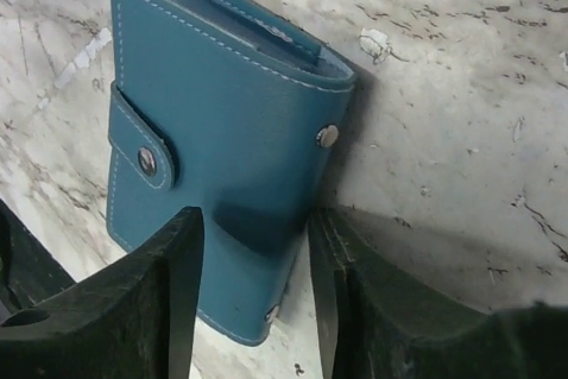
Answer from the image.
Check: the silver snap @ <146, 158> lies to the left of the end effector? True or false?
True

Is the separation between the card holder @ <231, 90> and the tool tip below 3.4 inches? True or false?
True

